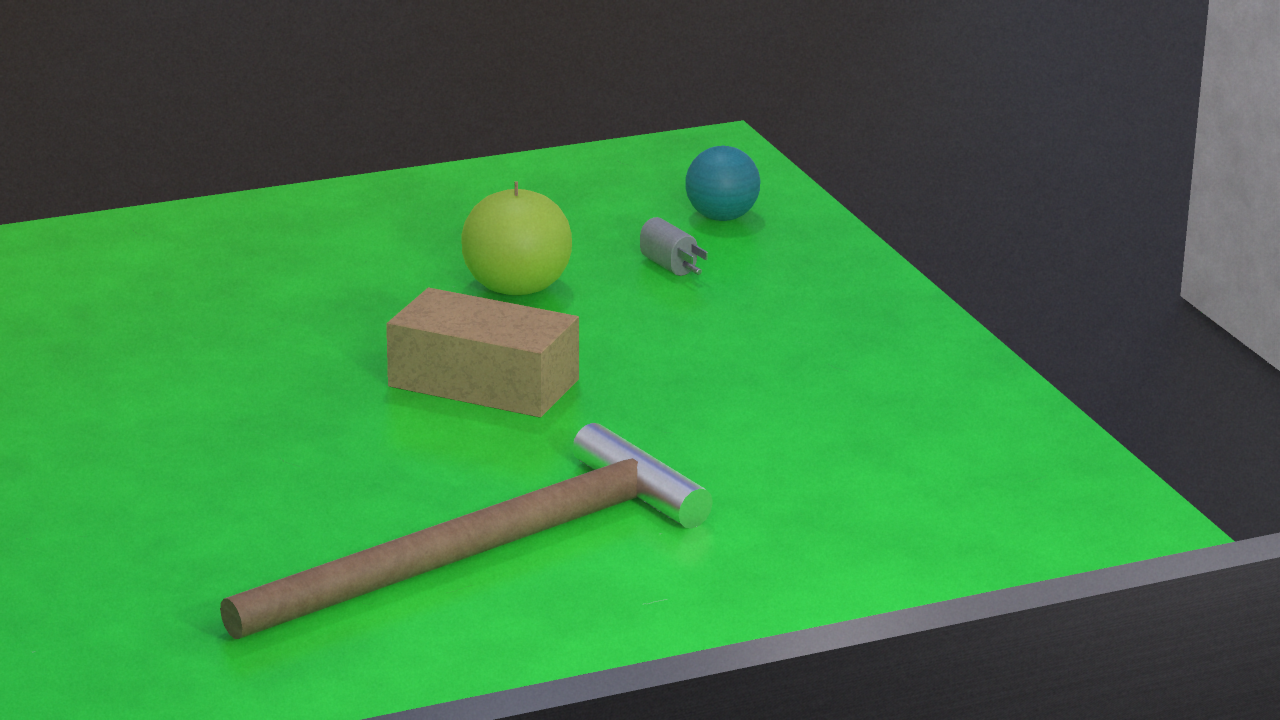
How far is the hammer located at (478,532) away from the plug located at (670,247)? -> Around 43 cm
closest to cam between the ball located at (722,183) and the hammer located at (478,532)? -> The hammer
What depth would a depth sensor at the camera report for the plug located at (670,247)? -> Around 226 cm
